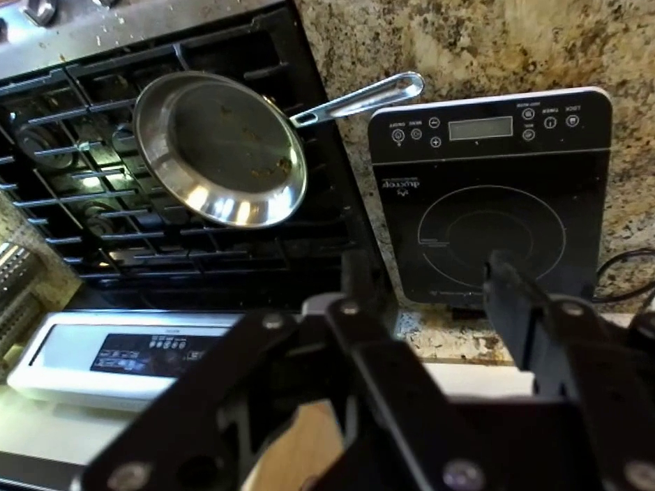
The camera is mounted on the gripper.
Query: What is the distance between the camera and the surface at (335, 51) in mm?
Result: 667 millimetres
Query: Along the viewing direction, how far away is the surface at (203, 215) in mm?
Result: 827 millimetres
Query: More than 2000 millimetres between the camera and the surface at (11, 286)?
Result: no
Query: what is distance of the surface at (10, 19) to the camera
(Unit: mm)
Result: 794 millimetres
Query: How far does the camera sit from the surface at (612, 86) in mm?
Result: 604 millimetres
